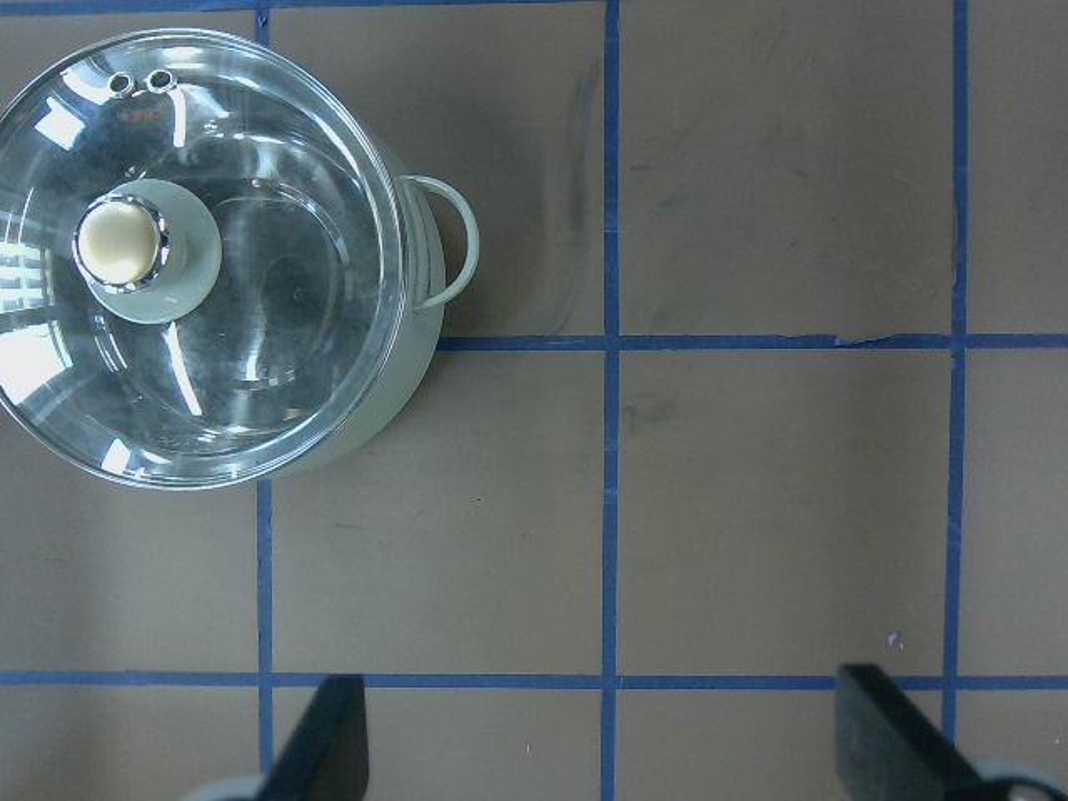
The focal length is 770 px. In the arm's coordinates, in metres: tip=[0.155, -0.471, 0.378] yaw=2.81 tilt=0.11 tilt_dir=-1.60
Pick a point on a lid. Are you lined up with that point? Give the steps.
Lid: pixel (202, 284)
Where the gripper would land: (576, 491)
Gap right in the picture ≈ -0.179 m
Gap up in the picture ≈ 0.120 m
Picture right, in the arm's axes = (cos(yaw), sin(yaw)) = (cos(2.81), sin(2.81)) = (-0.946, 0.326)
Picture up, in the arm's axes = (-sin(yaw), cos(yaw)) = (-0.326, -0.946)
Move = gap right × picture right + gap up × picture up = -0.179 × (-0.946, 0.326) + 0.120 × (-0.326, -0.946) = (0.130, -0.172) m
Target = tip + move = (0.155, -0.471) + (0.130, -0.172) = (0.285, -0.643) m
Length of the move = √(0.130² + (-0.172)²) = 0.216 m
Lined up (within 0.02 m)? 0.216 ≥ 0.02, so no
